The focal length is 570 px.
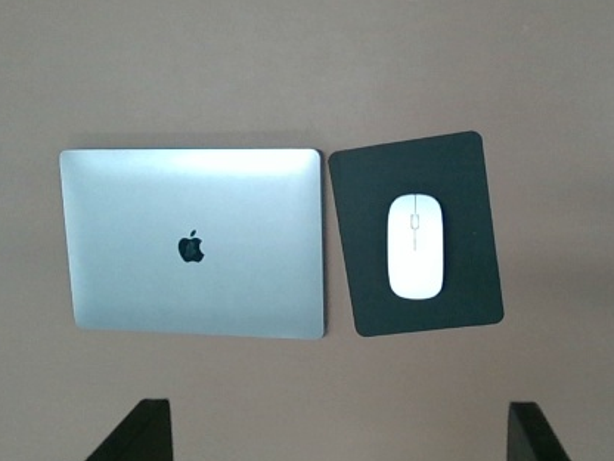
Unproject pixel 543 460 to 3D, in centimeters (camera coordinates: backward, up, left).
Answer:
(-11.6, -4.8, -5.0)

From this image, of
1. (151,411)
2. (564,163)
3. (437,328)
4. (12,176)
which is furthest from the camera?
(12,176)

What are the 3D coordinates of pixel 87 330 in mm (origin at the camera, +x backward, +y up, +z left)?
(-727, -120, 262)

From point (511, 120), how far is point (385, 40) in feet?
0.506

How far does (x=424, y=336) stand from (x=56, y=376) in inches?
18.02

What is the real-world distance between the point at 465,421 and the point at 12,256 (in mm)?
572

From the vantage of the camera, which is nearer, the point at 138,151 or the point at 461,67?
the point at 461,67

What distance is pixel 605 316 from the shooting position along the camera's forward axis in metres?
0.576

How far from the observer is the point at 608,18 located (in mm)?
527

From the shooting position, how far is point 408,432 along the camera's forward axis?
65.2 cm

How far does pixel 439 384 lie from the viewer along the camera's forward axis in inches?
24.95

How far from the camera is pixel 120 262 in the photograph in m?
0.692

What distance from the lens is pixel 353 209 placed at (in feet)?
2.043

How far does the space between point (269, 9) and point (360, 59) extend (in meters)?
0.112

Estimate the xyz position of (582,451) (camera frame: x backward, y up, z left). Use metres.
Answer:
(-0.607, -0.246, -0.305)

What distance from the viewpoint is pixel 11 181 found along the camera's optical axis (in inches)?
28.24

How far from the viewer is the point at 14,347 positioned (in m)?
0.757

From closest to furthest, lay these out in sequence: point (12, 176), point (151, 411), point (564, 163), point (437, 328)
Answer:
point (151, 411), point (564, 163), point (437, 328), point (12, 176)

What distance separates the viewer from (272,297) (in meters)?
0.651

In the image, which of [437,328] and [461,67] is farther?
[437,328]

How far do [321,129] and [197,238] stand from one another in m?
0.186

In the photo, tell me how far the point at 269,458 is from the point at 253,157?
1.178 ft

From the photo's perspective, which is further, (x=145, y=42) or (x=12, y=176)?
(x=12, y=176)
